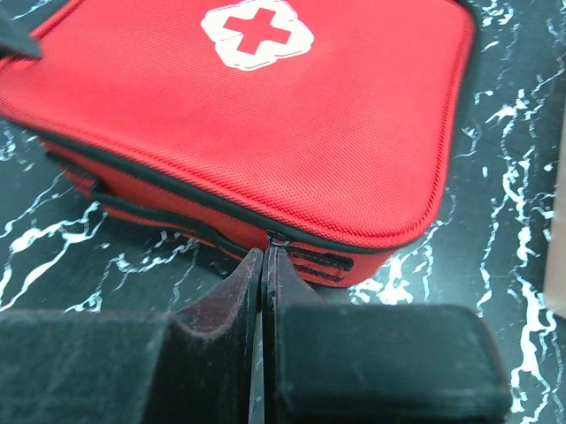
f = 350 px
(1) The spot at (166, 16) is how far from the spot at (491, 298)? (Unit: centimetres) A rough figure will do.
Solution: About 29 cm.
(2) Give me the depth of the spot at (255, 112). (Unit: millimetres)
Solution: Close to 180 mm.
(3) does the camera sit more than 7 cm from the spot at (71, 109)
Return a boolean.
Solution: True
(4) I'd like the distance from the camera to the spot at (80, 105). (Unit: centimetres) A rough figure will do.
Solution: It's 17 cm away.
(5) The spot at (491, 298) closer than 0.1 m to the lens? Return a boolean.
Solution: False
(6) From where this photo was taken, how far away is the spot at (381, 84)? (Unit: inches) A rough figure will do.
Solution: Depth: 8 in.
